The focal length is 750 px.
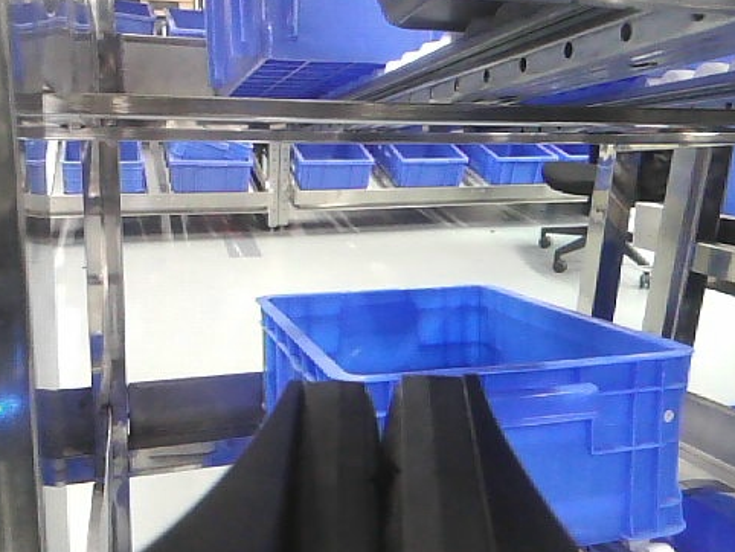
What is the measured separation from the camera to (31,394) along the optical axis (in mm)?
190

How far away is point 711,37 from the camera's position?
12.80 inches

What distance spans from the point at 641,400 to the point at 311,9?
0.426 m

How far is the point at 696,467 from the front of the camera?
3.070ft

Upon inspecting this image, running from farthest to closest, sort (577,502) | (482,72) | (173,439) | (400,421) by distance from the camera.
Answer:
(173,439)
(577,502)
(482,72)
(400,421)

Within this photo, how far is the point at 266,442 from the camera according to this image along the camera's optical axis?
4.05 inches

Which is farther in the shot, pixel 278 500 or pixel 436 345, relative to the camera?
pixel 436 345

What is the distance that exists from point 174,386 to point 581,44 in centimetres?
70.6

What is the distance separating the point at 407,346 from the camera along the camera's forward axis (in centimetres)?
101.3

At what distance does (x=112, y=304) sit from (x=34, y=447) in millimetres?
712

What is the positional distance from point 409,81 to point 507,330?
47.5 centimetres

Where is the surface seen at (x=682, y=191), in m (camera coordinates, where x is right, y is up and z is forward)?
(0.447, 0.120, 1.058)

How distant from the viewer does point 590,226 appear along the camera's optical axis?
1015mm

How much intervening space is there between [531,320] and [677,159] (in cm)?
34.1

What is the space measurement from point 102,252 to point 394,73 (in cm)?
46.4

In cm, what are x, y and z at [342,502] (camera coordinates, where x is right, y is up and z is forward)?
(-0.3, -2.7, 9.3)

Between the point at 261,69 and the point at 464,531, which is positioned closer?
the point at 464,531

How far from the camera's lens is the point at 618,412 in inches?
25.40

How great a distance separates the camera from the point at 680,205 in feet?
3.495

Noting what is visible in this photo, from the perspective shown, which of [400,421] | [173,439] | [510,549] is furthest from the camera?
[173,439]

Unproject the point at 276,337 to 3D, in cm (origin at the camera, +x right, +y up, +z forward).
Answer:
(-10.2, -7.0, 86.3)

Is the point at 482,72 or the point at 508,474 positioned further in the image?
the point at 482,72

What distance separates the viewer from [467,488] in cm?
9.1
